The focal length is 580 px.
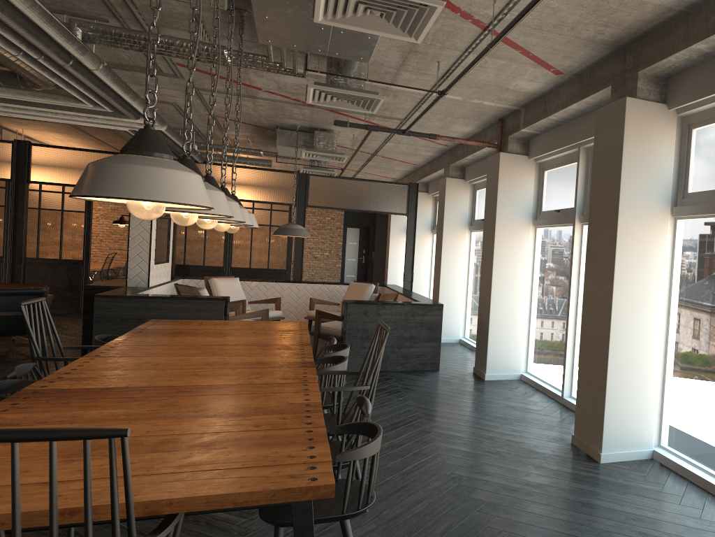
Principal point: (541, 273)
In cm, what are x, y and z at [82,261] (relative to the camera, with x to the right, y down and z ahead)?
(-790, -22, 1000)

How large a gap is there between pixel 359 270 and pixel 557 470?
590 inches

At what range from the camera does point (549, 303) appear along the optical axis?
21.6ft

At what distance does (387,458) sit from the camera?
408 centimetres

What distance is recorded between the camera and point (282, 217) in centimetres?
1122

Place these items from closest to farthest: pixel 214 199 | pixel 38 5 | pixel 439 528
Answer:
pixel 214 199 → pixel 439 528 → pixel 38 5

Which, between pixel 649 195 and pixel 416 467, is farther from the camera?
pixel 649 195

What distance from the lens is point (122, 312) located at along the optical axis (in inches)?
232

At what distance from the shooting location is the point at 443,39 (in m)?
4.47

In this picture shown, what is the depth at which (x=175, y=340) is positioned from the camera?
12.3ft

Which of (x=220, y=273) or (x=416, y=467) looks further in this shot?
(x=220, y=273)

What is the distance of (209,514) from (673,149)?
3757 mm

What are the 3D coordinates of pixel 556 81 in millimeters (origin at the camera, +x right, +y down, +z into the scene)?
(127, -1774, 5349)

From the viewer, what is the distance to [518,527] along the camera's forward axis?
3.16 m

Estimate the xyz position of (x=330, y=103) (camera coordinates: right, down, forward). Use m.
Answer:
(-1.86, -1.51, 5.11)

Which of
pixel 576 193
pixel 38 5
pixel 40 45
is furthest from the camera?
pixel 576 193

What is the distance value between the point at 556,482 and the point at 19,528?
297cm

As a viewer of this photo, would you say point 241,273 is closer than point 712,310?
No

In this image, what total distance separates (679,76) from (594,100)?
39.3 inches

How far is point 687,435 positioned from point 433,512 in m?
1.93

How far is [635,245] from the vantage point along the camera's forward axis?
4.29 m

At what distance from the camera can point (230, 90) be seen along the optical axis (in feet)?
21.1

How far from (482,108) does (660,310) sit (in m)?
3.37
